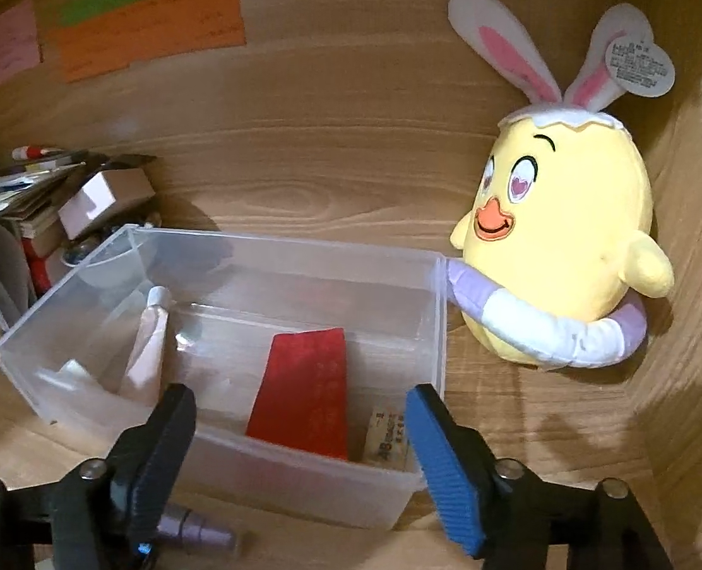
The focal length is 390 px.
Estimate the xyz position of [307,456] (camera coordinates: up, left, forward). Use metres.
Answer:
(-0.064, 0.015, 0.136)

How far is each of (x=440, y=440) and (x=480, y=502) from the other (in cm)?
2.3

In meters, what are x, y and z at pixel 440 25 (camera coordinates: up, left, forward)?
(0.203, -0.078, 0.254)

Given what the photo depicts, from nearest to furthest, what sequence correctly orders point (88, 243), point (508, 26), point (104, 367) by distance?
point (508, 26)
point (104, 367)
point (88, 243)

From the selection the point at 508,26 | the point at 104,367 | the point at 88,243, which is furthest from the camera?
the point at 88,243

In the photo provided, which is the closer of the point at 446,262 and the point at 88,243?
the point at 446,262

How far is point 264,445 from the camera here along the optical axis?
5.43 inches

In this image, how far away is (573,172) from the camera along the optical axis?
0.19 metres

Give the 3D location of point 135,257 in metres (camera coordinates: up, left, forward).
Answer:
(0.025, 0.184, 0.299)

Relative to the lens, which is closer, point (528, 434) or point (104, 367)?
point (528, 434)

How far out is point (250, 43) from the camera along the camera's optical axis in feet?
0.90

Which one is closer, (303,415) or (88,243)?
(303,415)

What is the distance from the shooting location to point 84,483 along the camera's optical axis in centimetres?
5.8

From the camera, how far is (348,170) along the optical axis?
1.097ft

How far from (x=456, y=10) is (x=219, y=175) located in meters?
0.26

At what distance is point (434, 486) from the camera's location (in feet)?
0.29

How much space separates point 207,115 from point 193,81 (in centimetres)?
3.5

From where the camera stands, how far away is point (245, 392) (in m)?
0.25

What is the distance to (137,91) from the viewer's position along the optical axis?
297 mm

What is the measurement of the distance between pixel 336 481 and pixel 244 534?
0.08 meters

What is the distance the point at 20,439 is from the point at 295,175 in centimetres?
32.3

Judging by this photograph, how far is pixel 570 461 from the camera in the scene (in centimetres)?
20.1

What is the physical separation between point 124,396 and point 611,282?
0.31 m
